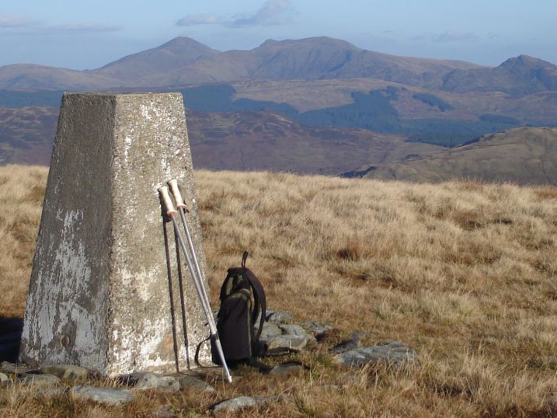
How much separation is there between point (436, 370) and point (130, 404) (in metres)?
2.24

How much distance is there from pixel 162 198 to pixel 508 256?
6.36m

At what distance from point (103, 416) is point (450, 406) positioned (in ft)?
6.98

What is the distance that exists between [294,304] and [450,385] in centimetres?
340

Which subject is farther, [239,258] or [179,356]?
[239,258]

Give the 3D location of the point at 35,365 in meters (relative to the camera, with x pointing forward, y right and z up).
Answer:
(5.55, -1.97, -1.27)

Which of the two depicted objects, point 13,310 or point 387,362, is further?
point 13,310

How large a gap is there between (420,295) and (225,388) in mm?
3988

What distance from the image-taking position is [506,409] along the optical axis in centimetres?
437

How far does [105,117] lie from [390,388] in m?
2.87

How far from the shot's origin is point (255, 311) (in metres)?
6.11

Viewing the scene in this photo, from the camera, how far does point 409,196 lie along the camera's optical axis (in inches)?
584

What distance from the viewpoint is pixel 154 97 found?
5433mm

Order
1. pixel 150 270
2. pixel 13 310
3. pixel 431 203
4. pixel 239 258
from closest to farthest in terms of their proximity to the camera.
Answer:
pixel 150 270 → pixel 13 310 → pixel 239 258 → pixel 431 203

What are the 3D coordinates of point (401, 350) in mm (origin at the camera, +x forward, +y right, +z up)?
(5835, 1029, -1189)

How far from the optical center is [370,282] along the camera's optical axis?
359 inches

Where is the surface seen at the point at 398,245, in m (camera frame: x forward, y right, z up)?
(10.61, 1.82, -0.55)

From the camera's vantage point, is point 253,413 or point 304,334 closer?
point 253,413

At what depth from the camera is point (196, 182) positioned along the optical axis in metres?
15.6

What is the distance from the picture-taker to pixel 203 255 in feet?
18.9

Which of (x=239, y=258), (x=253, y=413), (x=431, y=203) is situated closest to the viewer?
(x=253, y=413)

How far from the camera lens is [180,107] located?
18.6ft

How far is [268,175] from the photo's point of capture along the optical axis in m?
18.4
